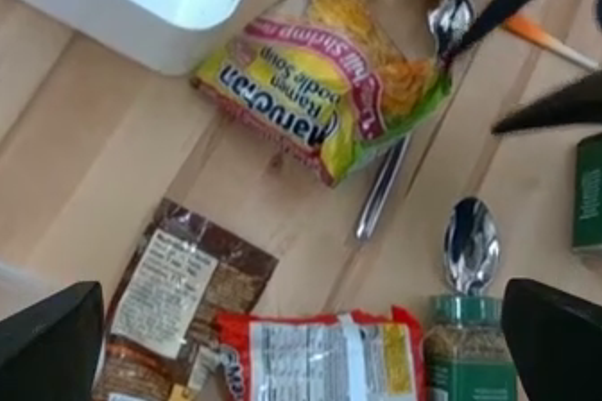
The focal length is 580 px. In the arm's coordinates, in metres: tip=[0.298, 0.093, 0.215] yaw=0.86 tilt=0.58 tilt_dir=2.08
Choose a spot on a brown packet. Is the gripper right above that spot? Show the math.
Brown packet: at (167, 314)
Where the gripper would land: (187, 310)
Error right in the image ≈ -0.011 m
Error up in the image ≈ -0.001 m
Image right, in the arm's axes = (cos(yaw), sin(yaw)) = (cos(0.86), sin(0.86)) = (0.652, 0.758)
Image up, in the arm's axes = (-sin(yaw), cos(yaw)) = (-0.758, 0.652)
Move = error right * image right + error up * image up = -0.011 * (0.652, 0.758) + (-0.001) * (-0.758, 0.652) = (-0.006, -0.009) m
Target = tip + move = (0.298, 0.093) + (-0.006, -0.009) = (0.292, 0.084) m
Length of the move = sqrt((-0.006)^2 + (-0.009)^2) = 0.011 m
Lined up (within 0.02 m)? 0.011 < 0.02, so yes
